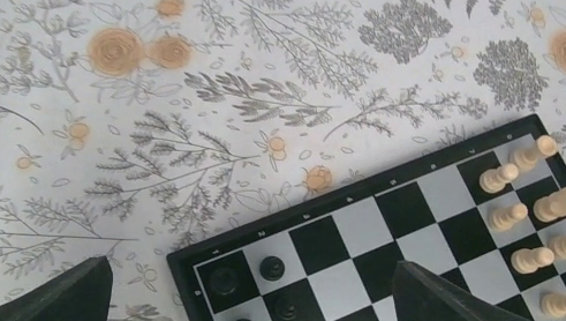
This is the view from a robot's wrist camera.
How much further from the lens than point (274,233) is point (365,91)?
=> 0.06 m
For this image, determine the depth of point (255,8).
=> 0.39 m
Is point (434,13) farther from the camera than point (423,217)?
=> Yes
